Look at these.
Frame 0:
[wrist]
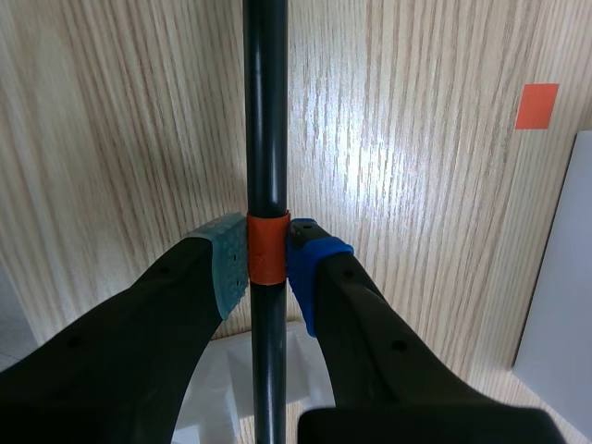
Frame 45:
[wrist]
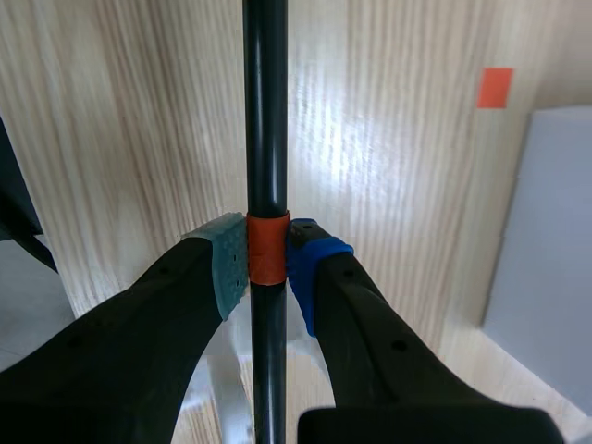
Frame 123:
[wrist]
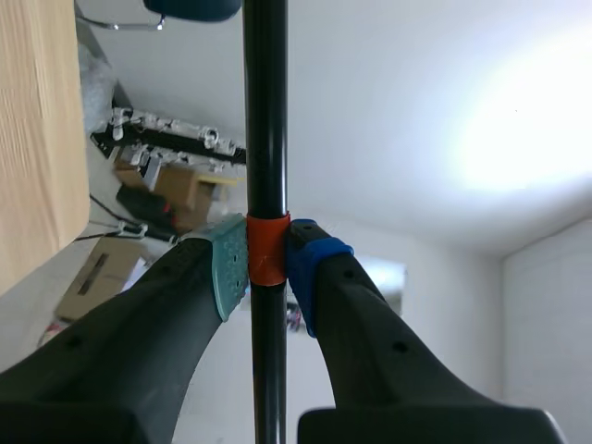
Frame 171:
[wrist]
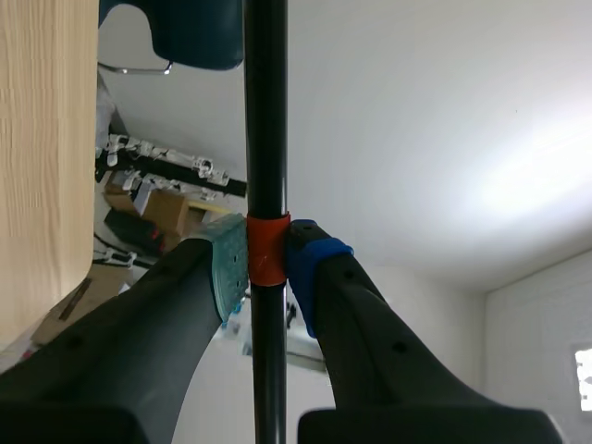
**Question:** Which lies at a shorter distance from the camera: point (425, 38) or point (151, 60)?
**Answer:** Point (425, 38).

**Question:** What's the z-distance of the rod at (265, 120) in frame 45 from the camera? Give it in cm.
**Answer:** Roughly 9.5cm.

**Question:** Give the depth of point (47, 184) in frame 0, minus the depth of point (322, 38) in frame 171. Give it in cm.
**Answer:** -103.3cm.

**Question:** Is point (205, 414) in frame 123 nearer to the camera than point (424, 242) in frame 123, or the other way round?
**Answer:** Point (205, 414) in frame 123.

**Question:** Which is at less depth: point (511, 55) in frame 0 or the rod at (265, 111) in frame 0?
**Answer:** The rod at (265, 111) in frame 0.

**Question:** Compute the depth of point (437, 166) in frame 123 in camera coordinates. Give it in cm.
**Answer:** Roughly 174.7cm.

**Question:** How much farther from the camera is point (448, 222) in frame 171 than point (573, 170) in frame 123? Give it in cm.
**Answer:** 34.2cm.

